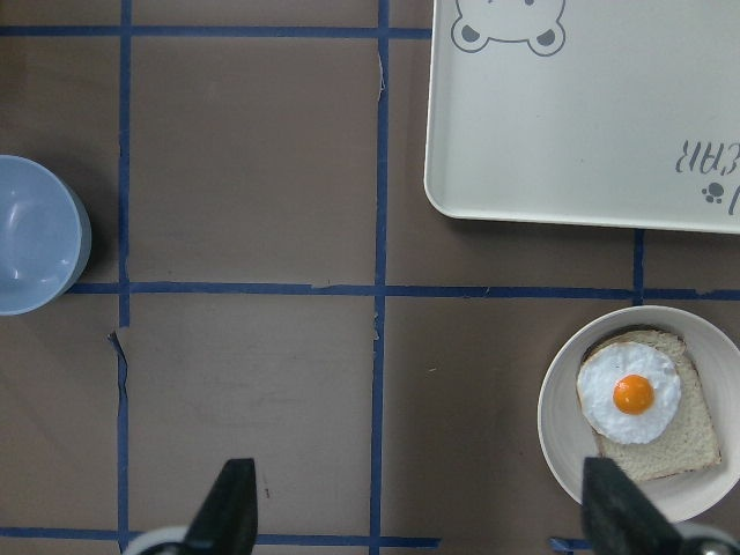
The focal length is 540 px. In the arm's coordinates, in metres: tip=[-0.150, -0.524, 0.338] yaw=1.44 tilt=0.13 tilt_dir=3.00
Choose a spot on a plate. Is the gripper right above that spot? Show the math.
Plate: pixel (687, 494)
Spot straight below the gripper: (389, 347)
Gap right in the picture ≈ 0.268 m
Gap up in the picture ≈ -0.138 m
Picture right, in the arm's axes = (cos(yaw), sin(yaw)) = (cos(1.44), sin(1.44)) = (0.130, 0.991)
Picture up, in the arm's axes = (-sin(yaw), cos(yaw)) = (-0.991, 0.130)
Move = gap right × picture right + gap up × picture up = 0.268 × (0.130, 0.991) + (-0.138) × (-0.991, 0.130) = (0.172, 0.248) m
Target = tip + move = (-0.150, -0.524) + (0.172, 0.248) = (0.022, -0.276) m
Distance to move = √(0.172² + 0.248²) = 0.302 m
Lined up (within 0.02 m)? 0.302 ≥ 0.02, so no
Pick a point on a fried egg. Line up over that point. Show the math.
Fried egg: pixel (628, 382)
Spot straight below the gripper: (389, 347)
Gap right in the picture ≈ 0.210 m
Gap up in the picture ≈ -0.032 m
Picture right, in the arm's axes = (cos(yaw), sin(yaw)) = (cos(1.44), sin(1.44)) = (0.130, 0.991)
Picture up, in the arm's axes = (-sin(yaw), cos(yaw)) = (-0.991, 0.130)
Move = gap right × picture right + gap up × picture up = 0.210 × (0.130, 0.991) + (-0.032) × (-0.991, 0.130) = (0.059, 0.204) m
Target = tip + move = (-0.150, -0.524) + (0.059, 0.204) = (-0.091, -0.320) m
Distance to move = √(0.059² + 0.204²) = 0.212 m
Already lined up (within 0.02 m)? 0.212 ≥ 0.02, so no
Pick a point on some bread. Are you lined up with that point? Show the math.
Bread: pixel (687, 445)
Spot straight below the gripper: (389, 347)
Gap right in the picture ≈ 0.267 m
Gap up in the picture ≈ -0.093 m
Picture right, in the arm's axes = (cos(yaw), sin(yaw)) = (cos(1.44), sin(1.44)) = (0.130, 0.991)
Picture up, in the arm's axes = (-sin(yaw), cos(yaw)) = (-0.991, 0.130)
Move = gap right × picture right + gap up × picture up = 0.267 × (0.130, 0.991) + (-0.093) × (-0.991, 0.130) = (0.127, 0.253) m
Target = tip + move = (-0.150, -0.524) + (0.127, 0.253) = (-0.023, -0.271) m
Distance to move = √(0.127² + 0.253²) = 0.283 m
Lined up (within 0.02 m)? 0.283 ≥ 0.02, so no
